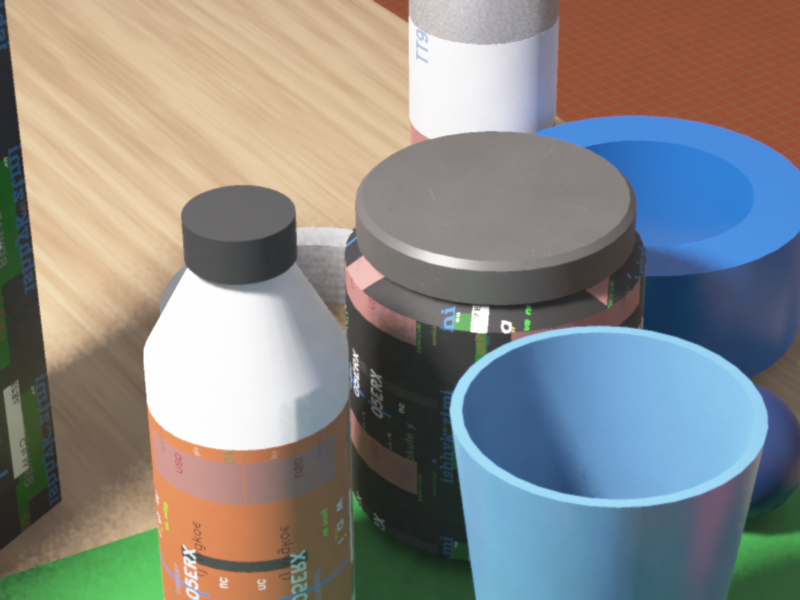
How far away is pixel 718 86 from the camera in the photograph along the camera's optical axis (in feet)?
8.613

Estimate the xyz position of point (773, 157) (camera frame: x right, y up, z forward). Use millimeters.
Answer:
(134, 51, 790)

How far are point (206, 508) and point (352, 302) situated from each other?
0.087 meters

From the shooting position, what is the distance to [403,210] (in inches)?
25.14

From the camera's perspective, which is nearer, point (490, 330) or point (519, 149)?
point (490, 330)

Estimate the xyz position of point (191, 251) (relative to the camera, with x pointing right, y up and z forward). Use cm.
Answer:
(-5.4, 1.3, 57.1)

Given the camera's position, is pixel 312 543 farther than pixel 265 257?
Yes

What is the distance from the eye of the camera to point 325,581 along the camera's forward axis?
61.6 cm

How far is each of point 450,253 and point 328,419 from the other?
0.062m

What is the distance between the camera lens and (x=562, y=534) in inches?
20.97

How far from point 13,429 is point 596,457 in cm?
18.4

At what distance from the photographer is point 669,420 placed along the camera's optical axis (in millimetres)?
593

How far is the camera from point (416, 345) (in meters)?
0.630

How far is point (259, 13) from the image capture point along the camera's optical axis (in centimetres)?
102.2

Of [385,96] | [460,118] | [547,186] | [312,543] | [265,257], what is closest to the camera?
[265,257]

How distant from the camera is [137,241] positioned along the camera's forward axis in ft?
2.771

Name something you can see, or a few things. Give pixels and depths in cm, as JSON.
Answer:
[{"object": "bottle", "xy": [250, 413], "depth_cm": 57.5}]

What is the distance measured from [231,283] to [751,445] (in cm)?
13.9
